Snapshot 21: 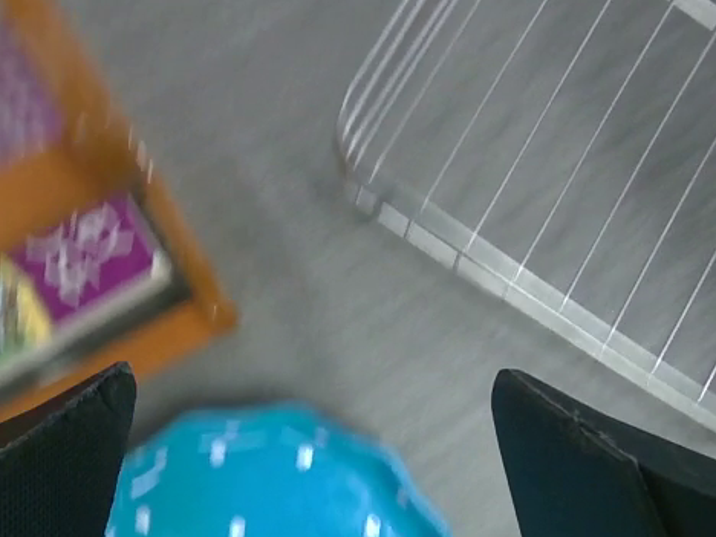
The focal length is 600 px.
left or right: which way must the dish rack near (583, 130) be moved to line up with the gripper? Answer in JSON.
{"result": "left"}
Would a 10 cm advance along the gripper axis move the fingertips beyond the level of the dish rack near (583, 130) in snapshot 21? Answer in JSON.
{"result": false}
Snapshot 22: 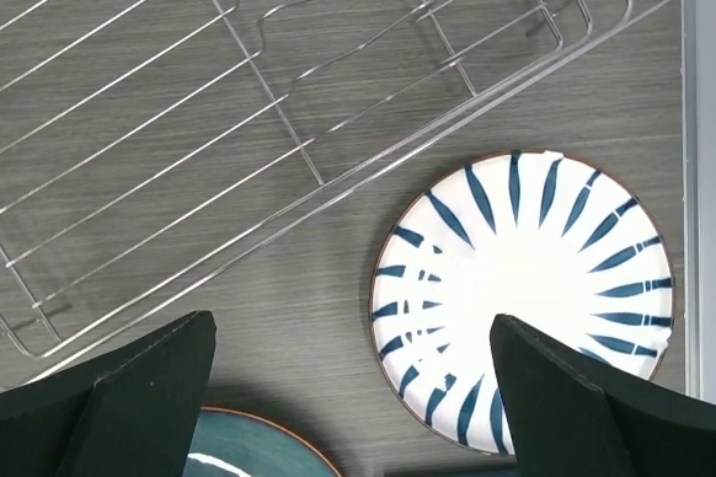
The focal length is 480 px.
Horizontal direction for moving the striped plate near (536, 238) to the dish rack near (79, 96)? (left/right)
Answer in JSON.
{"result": "left"}
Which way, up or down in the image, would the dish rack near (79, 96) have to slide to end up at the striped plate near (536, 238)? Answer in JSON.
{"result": "down"}
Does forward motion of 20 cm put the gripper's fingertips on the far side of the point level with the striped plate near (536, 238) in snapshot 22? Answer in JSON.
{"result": true}
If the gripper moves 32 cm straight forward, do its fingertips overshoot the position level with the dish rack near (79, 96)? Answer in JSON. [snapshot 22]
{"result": true}
